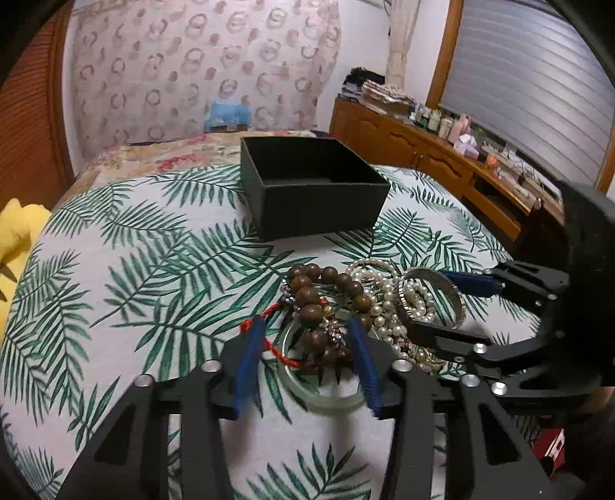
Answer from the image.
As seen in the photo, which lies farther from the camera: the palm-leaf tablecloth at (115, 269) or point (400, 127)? point (400, 127)
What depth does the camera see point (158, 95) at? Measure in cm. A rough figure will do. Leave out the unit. 124
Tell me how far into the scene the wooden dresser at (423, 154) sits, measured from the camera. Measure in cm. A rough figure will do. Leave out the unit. 123
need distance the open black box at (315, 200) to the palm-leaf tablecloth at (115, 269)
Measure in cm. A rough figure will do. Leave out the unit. 19
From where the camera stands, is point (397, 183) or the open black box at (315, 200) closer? open black box at (315, 200)
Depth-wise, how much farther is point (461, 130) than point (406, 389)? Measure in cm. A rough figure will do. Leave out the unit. 103
